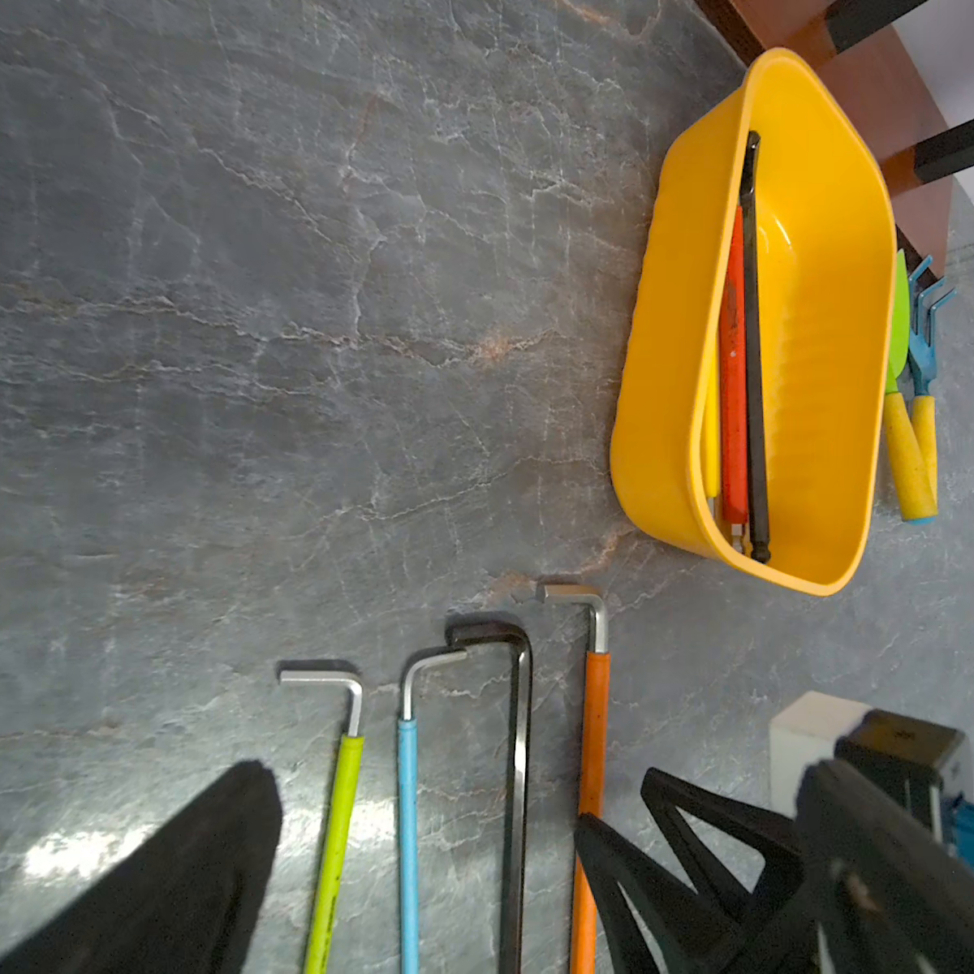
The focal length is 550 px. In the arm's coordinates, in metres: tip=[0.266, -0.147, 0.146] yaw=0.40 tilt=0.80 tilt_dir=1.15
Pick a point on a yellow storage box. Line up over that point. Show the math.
Yellow storage box: pixel (822, 200)
Spot straight below the gripper: (312, 642)
Offset right in the picture ≈ 0.291 m
Offset up in the picture ≈ 0.223 m
Picture right, in the arm's axes = (cos(yaw), sin(yaw)) = (cos(0.40), sin(0.40)) = (0.921, 0.389)
Picture up, in the arm's axes = (-sin(yaw), cos(yaw)) = (-0.389, 0.921)
Move = offset right × picture right + offset up × picture up = 0.291 × (0.921, 0.389) + 0.223 × (-0.389, 0.921) = (0.181, 0.319) m
Target = tip + move = (0.266, -0.147) + (0.181, 0.319) = (0.447, 0.172) m
Distance to move = √(0.181² + 0.319²) = 0.367 m
Lined up already (within 0.02 m)? 0.367 ≥ 0.02, so no
